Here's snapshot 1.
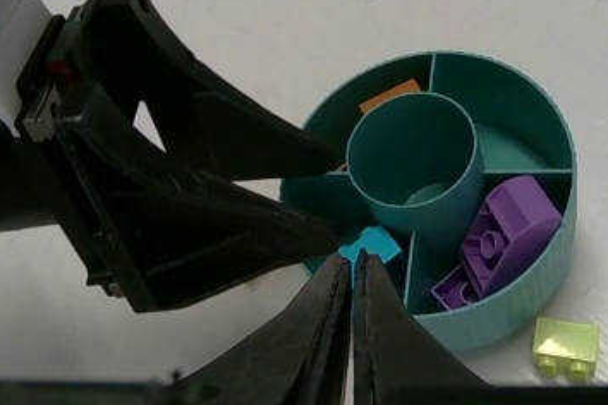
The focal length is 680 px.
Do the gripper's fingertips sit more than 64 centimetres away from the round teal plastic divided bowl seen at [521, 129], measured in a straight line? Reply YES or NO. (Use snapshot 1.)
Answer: NO.
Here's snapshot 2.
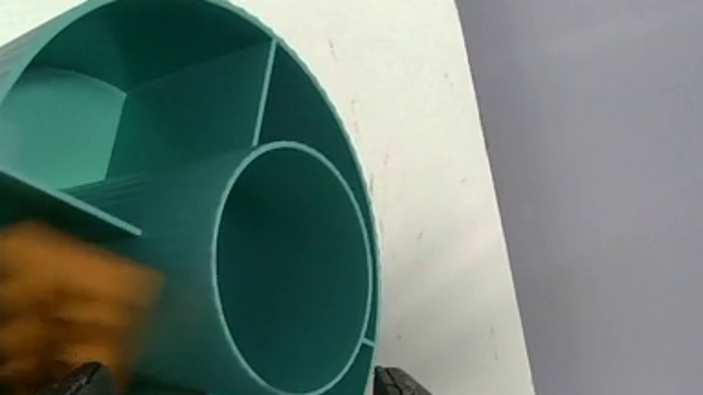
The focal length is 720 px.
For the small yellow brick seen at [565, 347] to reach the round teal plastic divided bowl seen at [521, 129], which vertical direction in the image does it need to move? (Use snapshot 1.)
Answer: up
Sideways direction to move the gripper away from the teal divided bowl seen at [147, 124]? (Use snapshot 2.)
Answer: right
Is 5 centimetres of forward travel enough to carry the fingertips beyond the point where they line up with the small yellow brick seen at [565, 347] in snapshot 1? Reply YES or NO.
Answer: NO.
